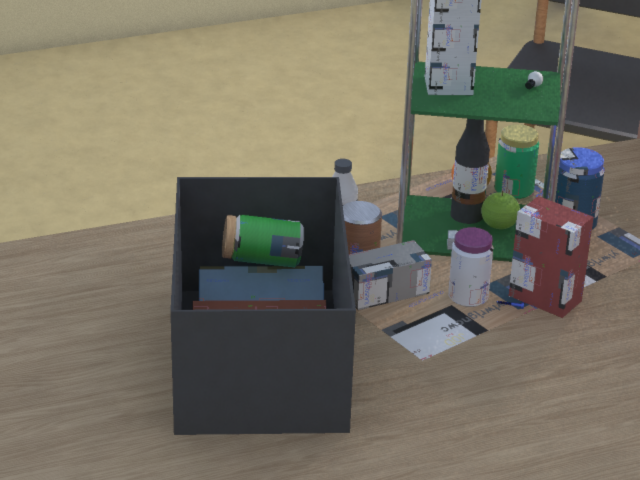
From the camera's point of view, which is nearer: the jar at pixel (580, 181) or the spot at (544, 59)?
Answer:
the jar at pixel (580, 181)
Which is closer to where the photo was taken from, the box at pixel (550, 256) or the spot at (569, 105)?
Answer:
the box at pixel (550, 256)
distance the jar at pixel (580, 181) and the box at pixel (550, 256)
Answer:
0.25 meters
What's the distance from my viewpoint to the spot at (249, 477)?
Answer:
2.25 meters
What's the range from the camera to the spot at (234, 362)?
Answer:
2.26 meters
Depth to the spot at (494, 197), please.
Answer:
2.81 meters
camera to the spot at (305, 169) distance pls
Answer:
4.36 meters
